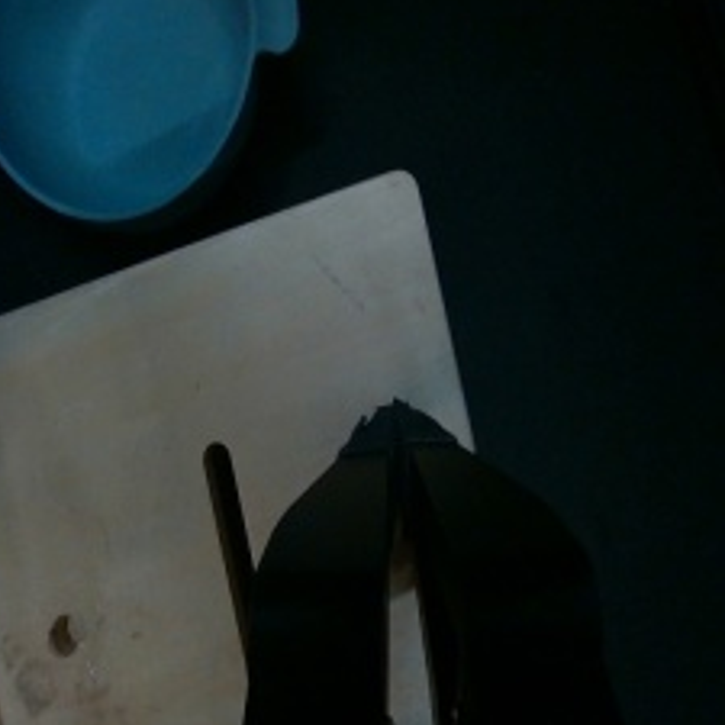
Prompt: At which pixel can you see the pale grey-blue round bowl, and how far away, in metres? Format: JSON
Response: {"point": [117, 78], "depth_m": 0.25}

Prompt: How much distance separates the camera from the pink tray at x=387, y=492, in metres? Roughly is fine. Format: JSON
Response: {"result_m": null}

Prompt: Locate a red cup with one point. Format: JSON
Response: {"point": null}

